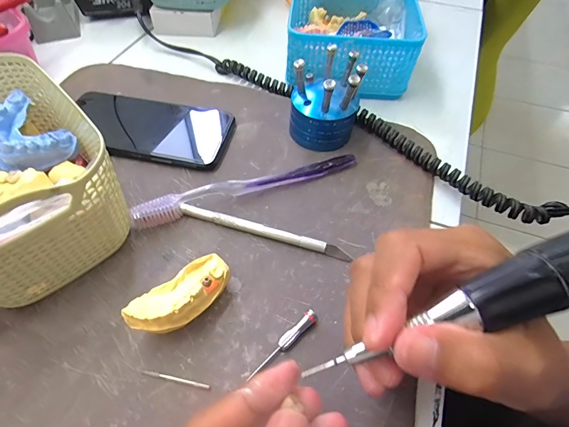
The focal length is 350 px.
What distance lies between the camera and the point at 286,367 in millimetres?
143

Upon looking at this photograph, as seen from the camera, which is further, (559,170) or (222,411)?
(559,170)

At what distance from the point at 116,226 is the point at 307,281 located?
0.441ft

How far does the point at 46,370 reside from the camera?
0.646 feet

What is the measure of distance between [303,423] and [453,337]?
2.59 inches

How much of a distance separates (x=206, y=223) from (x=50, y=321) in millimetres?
120

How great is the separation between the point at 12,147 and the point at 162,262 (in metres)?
0.129

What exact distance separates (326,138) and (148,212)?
0.161 metres

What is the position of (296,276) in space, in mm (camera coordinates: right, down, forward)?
(8, 44, 241)

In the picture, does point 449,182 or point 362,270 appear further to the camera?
point 449,182

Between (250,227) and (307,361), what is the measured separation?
0.102 m

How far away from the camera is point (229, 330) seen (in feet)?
0.719

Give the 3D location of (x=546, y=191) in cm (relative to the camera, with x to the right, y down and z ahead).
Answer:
(113.4, -9.4, 156.8)

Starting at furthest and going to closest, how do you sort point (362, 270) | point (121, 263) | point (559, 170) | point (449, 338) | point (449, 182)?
point (559, 170), point (449, 182), point (121, 263), point (362, 270), point (449, 338)

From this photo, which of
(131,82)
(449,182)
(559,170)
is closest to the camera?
(449,182)

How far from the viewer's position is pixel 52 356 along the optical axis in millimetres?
202

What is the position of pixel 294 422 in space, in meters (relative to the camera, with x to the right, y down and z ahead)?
(0.004, 0.081, 0.135)

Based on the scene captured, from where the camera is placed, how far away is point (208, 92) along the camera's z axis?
14.22 inches

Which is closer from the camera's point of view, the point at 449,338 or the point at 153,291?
the point at 449,338

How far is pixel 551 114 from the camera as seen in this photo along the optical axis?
174.2 cm

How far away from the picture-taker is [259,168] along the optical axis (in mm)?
301

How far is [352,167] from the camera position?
0.306m

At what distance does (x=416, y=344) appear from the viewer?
0.125 metres
